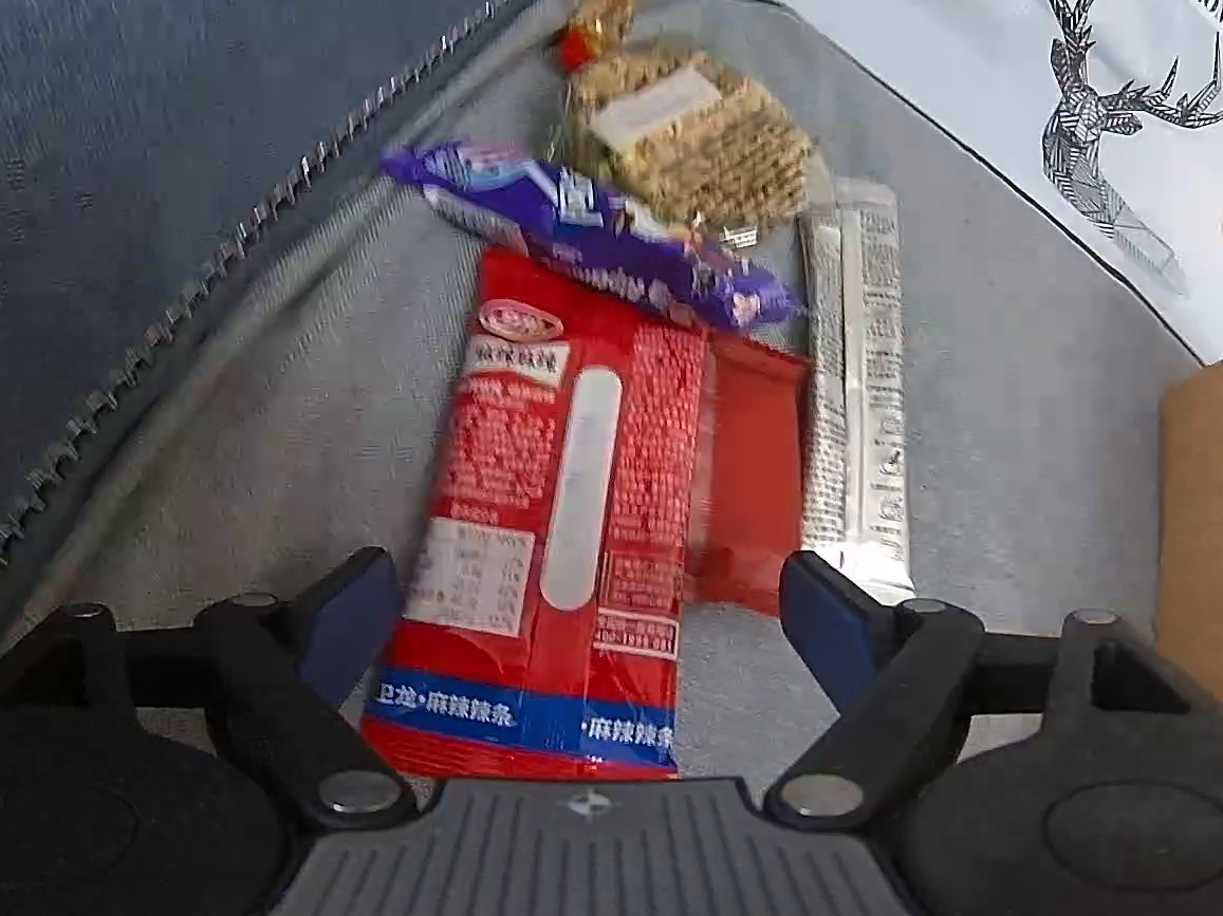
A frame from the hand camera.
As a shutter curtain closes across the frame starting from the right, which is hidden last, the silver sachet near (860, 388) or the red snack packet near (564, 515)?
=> The red snack packet.
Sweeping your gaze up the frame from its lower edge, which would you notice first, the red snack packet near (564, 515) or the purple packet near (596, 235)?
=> The red snack packet.
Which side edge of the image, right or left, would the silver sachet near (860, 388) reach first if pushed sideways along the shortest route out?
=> Right.
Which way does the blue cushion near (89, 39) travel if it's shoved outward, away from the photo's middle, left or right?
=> Left.
